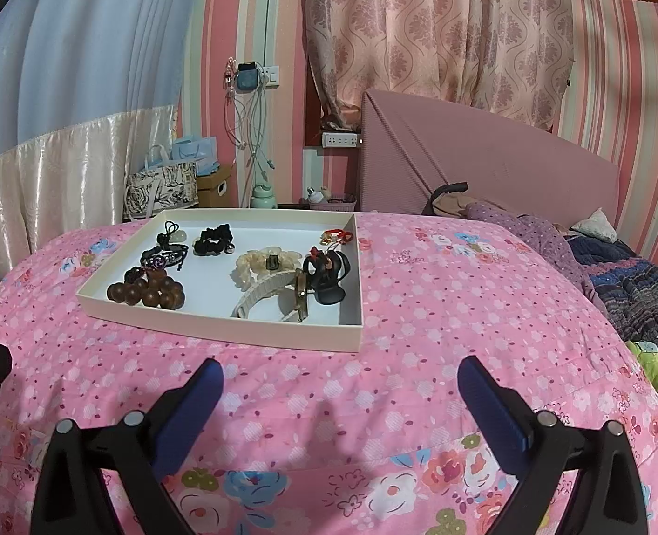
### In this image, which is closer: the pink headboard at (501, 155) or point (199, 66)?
point (199, 66)

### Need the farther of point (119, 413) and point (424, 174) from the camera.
point (424, 174)

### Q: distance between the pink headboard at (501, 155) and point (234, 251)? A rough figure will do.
1277mm

